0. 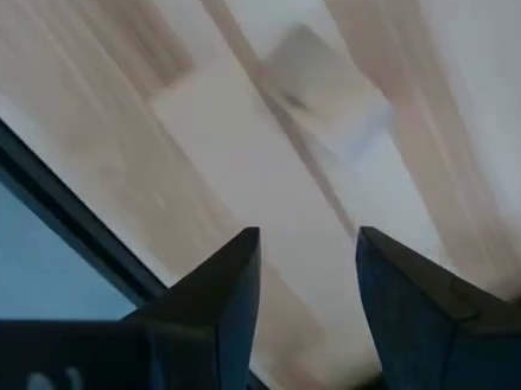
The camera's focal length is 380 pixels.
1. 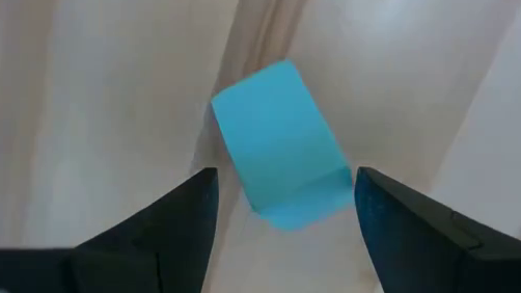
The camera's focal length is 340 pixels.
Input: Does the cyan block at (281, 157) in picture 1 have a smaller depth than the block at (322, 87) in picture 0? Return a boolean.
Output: true
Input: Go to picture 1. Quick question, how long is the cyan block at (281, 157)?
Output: 5.0 cm
